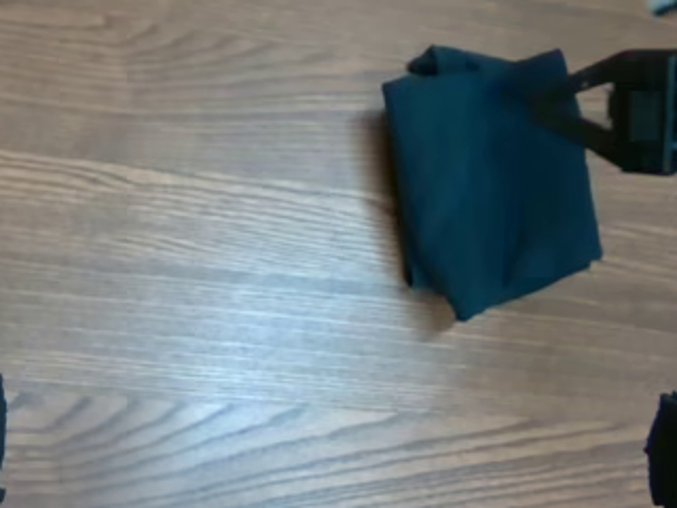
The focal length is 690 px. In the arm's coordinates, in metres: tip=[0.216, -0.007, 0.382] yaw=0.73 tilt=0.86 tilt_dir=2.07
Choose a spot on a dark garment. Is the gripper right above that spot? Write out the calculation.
Dark garment: pixel (491, 174)
Spot straight below the gripper: (173, 432)
Error right in the picture: about 0.215 m
Error up in the picture: about 0.183 m
Picture right, in the arm's axes = (cos(yaw), sin(yaw)) = (cos(0.73), sin(0.73)) = (0.745, 0.667)
Picture up, in the arm's axes = (-sin(yaw), cos(yaw)) = (-0.667, 0.745)
Move = error right * picture right + error up * picture up = 0.215 * (0.745, 0.667) + 0.183 * (-0.667, 0.745) = (0.038, 0.280) m
Target = tip + move = (0.216, -0.007) + (0.038, 0.280) = (0.254, 0.273) m
Distance to move = sqrt(0.038^2 + 0.280^2) = 0.283 m
Lined up (within 0.02 m)? 0.283 >= 0.02, so no
